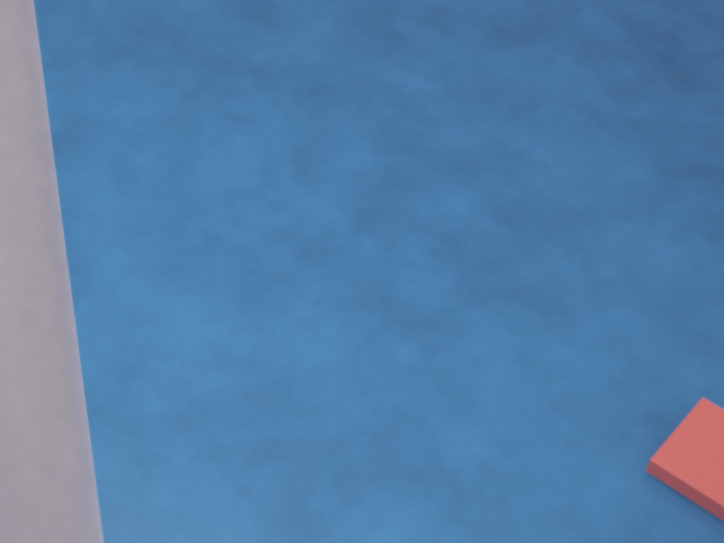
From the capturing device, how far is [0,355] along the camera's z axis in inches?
16.92

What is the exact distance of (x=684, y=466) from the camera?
903 millimetres

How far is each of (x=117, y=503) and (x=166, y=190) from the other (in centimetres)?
28.0

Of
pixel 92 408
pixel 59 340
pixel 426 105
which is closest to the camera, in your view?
pixel 59 340

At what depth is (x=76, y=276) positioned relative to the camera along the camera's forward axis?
0.979m

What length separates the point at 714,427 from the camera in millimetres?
930

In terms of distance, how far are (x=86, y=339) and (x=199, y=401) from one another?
0.089 metres

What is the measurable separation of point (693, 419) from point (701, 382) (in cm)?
5.1

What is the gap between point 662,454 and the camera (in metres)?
0.908

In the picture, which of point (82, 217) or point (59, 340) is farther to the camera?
point (82, 217)

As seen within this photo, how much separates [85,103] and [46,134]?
0.720m

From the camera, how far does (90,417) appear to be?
35.24 inches

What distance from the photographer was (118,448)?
2.889ft

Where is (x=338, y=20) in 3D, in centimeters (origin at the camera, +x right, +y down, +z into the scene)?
(-2.0, -21.4, 122.9)

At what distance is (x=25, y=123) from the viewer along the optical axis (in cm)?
38.9

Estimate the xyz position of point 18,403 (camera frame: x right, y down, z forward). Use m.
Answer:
(-0.106, 0.041, 0.447)

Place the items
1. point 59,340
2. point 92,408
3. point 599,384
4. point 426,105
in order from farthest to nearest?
point 426,105, point 599,384, point 92,408, point 59,340

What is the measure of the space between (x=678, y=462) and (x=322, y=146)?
0.374 metres

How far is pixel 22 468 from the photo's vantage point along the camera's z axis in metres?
0.468

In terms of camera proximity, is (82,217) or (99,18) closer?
(82,217)

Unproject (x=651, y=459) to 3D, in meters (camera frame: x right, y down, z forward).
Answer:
(0.182, 0.118, 0.906)
